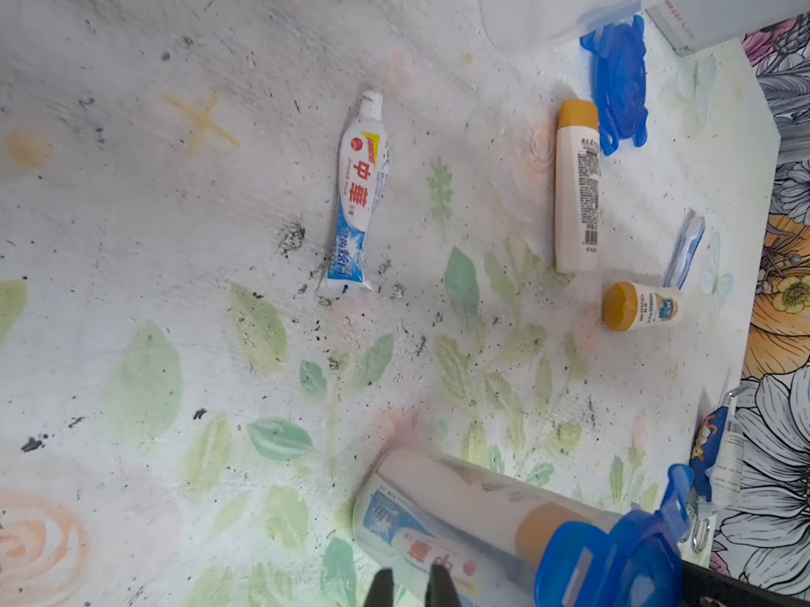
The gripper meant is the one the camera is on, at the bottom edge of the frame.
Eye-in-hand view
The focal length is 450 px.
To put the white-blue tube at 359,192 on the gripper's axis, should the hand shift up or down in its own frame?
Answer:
In the gripper's own frame, pointing straight at the white-blue tube at 359,192 requires the gripper to move up.
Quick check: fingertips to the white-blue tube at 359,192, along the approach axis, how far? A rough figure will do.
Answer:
Ignoring sideways offset, the white-blue tube at 359,192 is ahead of the fingertips along the approach axis by 18cm.
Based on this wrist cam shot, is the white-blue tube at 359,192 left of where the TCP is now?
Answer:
Yes.
